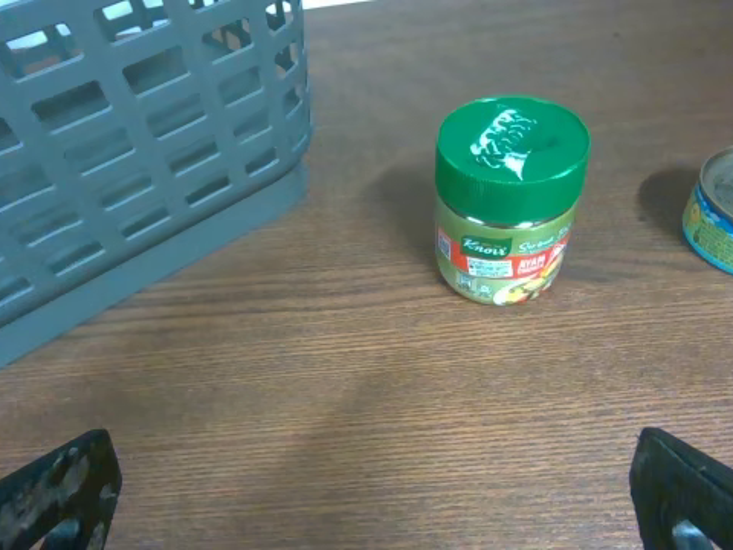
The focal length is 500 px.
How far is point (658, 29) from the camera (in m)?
0.440
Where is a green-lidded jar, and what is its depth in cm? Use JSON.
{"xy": [513, 139], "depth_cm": 21.8}
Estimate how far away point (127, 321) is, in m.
0.282
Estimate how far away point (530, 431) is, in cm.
21.8
